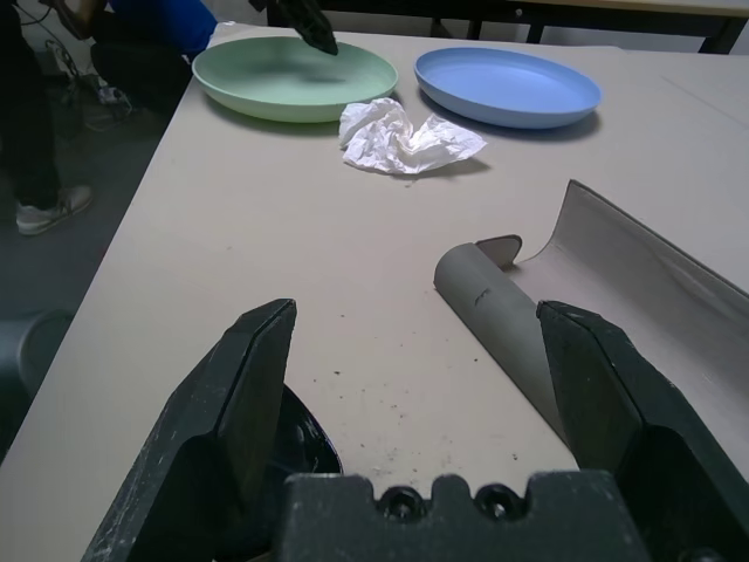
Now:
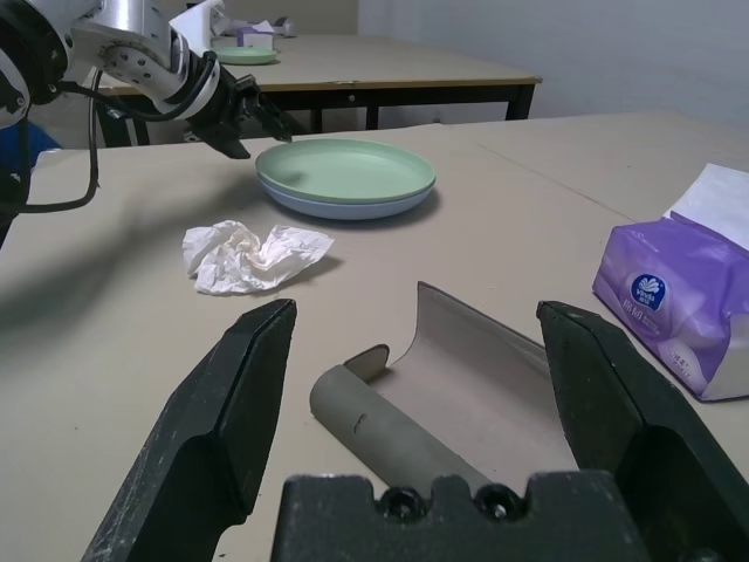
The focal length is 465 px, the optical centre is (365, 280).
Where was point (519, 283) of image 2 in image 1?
[674, 221]
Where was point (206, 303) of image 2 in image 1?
[349, 176]
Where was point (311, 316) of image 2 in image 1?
[446, 207]
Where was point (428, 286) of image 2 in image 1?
[581, 185]
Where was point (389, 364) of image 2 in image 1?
[517, 261]
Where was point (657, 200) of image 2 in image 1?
out of view
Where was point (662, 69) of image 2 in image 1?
out of view
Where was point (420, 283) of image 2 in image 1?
[572, 182]
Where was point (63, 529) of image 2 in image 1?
[219, 318]
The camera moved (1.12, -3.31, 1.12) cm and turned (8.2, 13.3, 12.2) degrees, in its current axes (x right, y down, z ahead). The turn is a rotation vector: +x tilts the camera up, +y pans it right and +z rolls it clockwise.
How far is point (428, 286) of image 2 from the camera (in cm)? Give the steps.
In image 1: (581, 185)
Lens distortion: small
With the camera's turn undone = (581, 185) rotated by (-8.2, -13.3, -12.2) degrees = (443, 228)
Disparity in y = 228 - 286 = -58 px
Pixels from centre = 228 - 280 = -52 px
Depth = (focal length × move down - pixels from centre × move ahead) / disparity = (465 × (-3.31) - (-52) × 1.12) / (-58) = (-1539.15 - (-58.24)) / (-58) = -1480.91 / (-58) = 25.5 cm
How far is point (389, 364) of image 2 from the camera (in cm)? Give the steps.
In image 1: (517, 261)
Lens distortion: small
With the camera's turn undone = (517, 261) rotated by (-8.2, -13.3, -12.2) degrees = (405, 308)
Disparity in y = 308 - 364 = -56 px
Pixels from centre = 308 - 280 = 28 px
Depth = (focal length × move down - pixels from centre × move ahead) / disparity = (465 × (-3.31) - 28 × 1.12) / (-56) = (-1539.15 - 31.36) / (-56) = -1570.51 / (-56) = 28.0 cm
